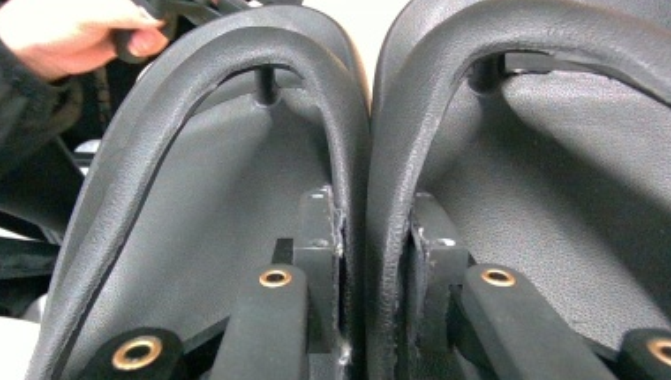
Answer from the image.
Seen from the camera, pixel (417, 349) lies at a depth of 8cm.
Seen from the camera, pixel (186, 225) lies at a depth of 16cm.
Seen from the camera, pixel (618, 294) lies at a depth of 10cm.
